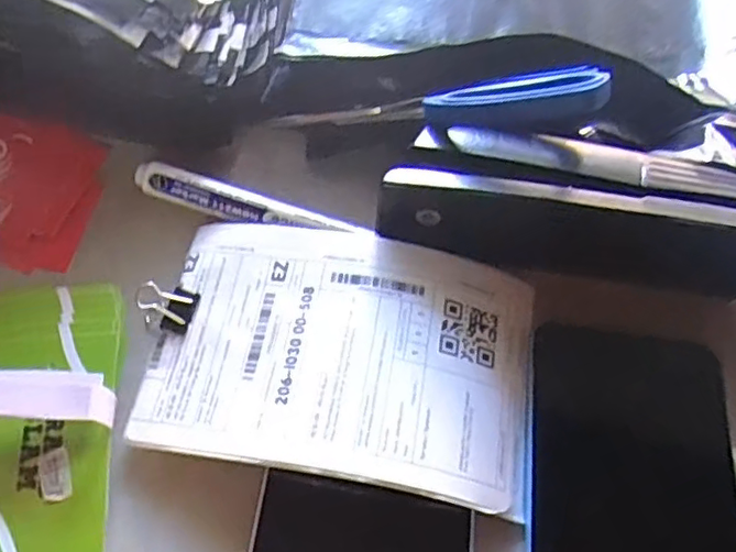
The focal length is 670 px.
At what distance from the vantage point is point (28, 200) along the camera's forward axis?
0.302 metres

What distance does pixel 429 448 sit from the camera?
0.803 feet

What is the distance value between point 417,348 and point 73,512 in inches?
5.51

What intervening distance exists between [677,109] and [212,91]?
21.1cm

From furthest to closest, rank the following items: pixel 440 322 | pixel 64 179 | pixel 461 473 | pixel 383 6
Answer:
pixel 383 6 > pixel 64 179 > pixel 440 322 > pixel 461 473

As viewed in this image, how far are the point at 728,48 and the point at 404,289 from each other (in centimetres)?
20.7

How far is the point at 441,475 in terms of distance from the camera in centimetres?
24.1

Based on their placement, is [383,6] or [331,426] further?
[383,6]

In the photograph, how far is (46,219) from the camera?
11.80 inches

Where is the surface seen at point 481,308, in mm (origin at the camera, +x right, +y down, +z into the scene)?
(47, 13, 279)

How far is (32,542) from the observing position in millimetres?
232

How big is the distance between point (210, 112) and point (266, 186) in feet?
0.139

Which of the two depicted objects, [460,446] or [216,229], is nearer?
[460,446]

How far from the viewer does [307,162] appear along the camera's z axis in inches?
12.75

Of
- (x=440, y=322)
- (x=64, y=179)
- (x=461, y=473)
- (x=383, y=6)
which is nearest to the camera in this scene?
(x=461, y=473)

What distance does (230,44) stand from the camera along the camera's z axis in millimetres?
304

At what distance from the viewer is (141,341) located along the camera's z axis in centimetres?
27.8

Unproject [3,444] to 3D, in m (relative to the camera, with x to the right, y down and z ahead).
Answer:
(-0.136, 0.063, 0.247)

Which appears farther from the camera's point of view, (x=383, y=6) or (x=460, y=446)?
(x=383, y=6)

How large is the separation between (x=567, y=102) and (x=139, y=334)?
0.658ft

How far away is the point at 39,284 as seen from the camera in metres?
0.283

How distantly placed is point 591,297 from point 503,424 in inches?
3.35

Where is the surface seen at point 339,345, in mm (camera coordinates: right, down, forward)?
(-11, 27, 260)
